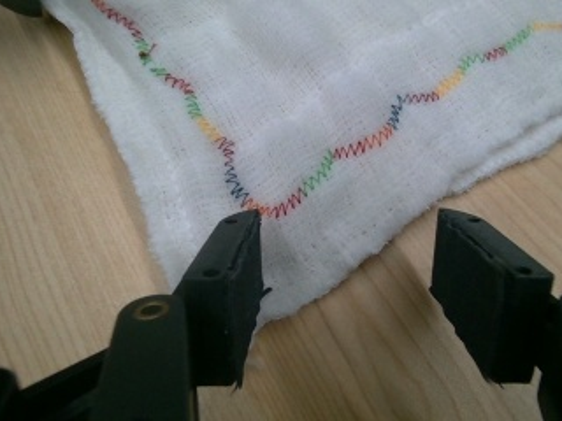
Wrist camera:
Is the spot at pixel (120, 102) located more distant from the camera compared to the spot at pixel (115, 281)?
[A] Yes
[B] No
A
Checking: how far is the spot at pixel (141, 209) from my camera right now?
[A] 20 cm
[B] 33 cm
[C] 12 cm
C
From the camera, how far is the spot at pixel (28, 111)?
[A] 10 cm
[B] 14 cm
B
